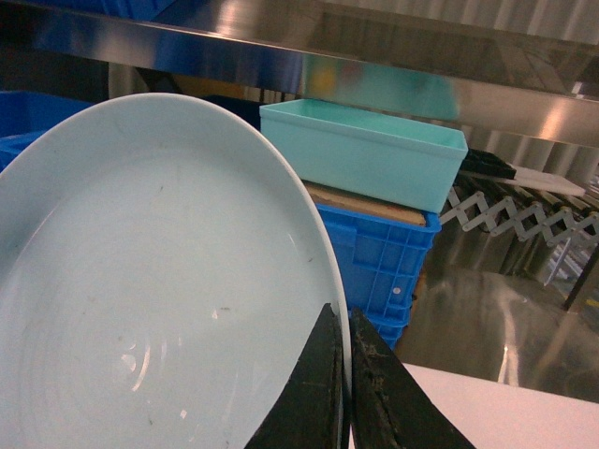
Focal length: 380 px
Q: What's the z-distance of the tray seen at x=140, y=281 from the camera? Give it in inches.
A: 5.4 in.
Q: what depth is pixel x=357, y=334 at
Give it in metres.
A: 0.084 m or so.
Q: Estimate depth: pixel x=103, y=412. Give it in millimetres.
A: 125 mm or so.
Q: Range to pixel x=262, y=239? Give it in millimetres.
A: 121 mm or so.
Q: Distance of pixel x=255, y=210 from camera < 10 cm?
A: No
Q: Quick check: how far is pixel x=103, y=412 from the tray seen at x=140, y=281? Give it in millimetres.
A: Roughly 44 mm.
